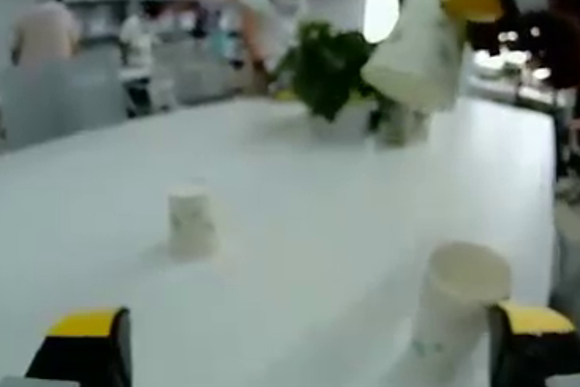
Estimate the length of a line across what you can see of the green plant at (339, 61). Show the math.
Real size ~ 23.0 cm
Endpoints: (298, 98), (364, 39)
Size in pixels = sqrt((364 - 298)**2 + (98 - 39)**2) = 89 px
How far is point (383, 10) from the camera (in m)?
5.176
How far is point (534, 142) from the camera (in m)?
0.965
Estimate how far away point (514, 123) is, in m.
1.231
